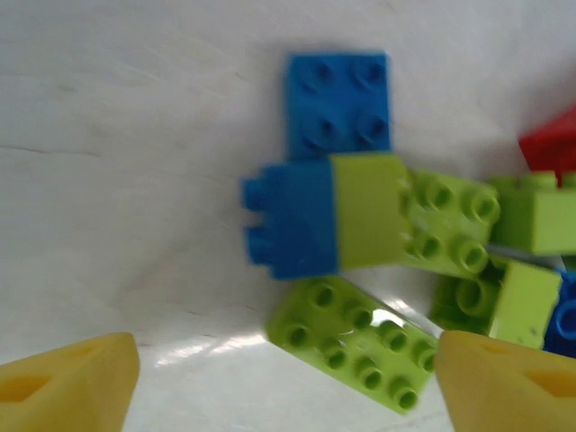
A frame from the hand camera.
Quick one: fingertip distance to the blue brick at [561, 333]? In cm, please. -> About 10.2 centimeters.
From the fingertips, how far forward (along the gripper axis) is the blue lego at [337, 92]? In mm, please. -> Close to 42 millimeters.
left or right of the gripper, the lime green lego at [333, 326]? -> Right, as far as I can tell.
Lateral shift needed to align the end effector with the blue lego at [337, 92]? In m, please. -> Should be 0.015 meters right.
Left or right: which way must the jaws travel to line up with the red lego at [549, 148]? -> Hmm, right.
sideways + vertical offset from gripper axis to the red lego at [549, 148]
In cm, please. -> Shift 9.7 centimeters right and 3.9 centimeters up.
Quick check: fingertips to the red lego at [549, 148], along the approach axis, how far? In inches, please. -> 2.3 inches from the fingertips.
